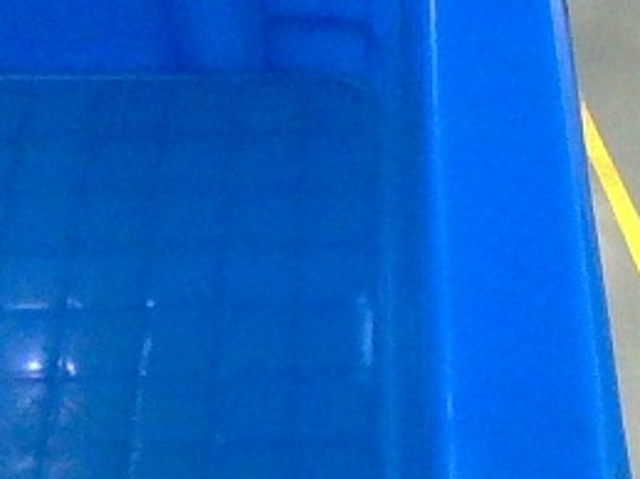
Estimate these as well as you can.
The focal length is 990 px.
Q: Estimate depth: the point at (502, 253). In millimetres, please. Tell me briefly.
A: The depth of the point at (502, 253) is 97 millimetres.
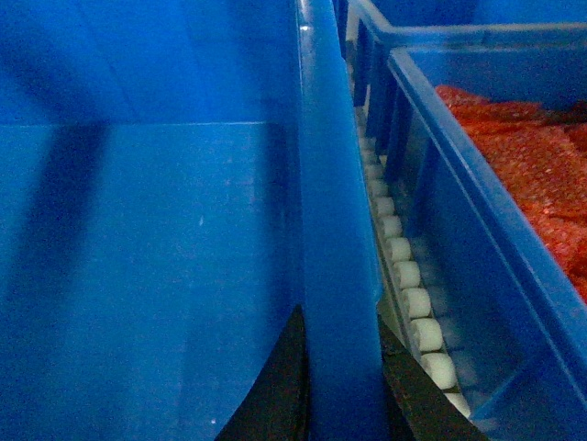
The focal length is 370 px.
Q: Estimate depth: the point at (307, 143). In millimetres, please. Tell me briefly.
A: The depth of the point at (307, 143) is 110 millimetres.
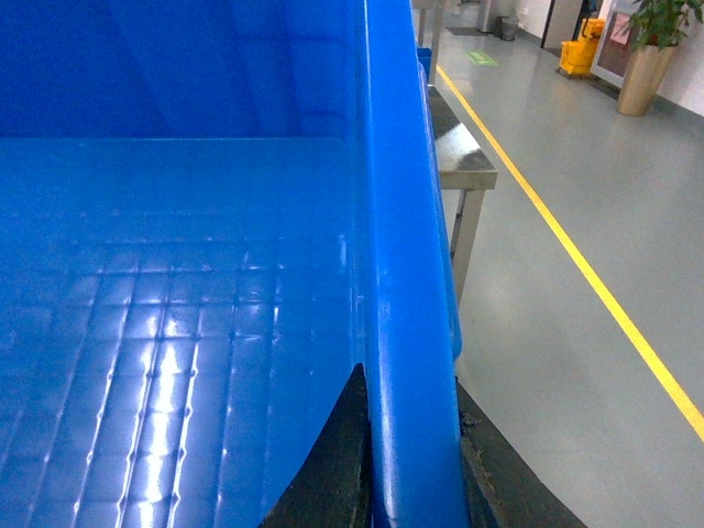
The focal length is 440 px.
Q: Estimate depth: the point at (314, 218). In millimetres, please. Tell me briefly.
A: The depth of the point at (314, 218) is 288 millimetres.
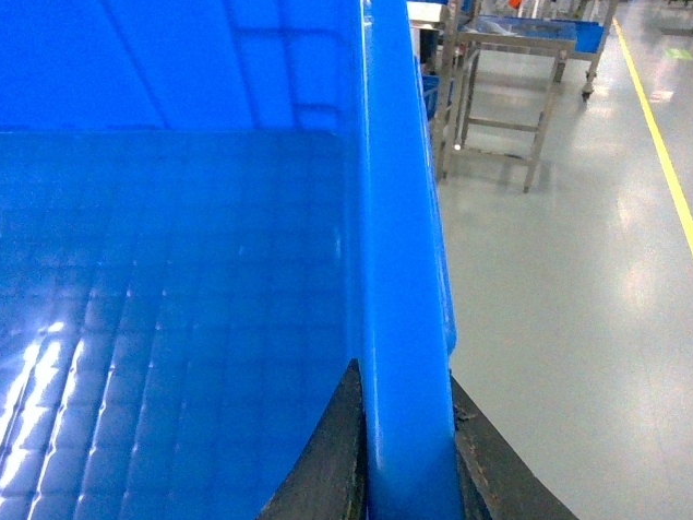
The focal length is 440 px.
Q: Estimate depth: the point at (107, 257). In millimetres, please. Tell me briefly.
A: The depth of the point at (107, 257) is 276 millimetres.
